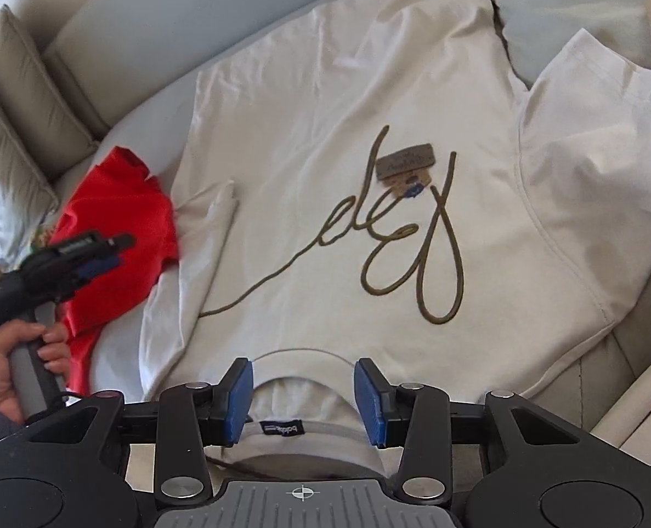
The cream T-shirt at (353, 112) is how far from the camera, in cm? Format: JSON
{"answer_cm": 35.6}
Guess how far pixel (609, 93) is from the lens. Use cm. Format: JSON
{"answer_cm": 20.3}
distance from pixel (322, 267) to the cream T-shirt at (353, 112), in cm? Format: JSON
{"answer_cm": 15.7}
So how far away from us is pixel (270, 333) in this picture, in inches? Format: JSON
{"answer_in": 11.3}
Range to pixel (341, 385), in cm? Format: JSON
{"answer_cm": 24.0}
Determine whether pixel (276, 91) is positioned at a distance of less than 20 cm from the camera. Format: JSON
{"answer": false}
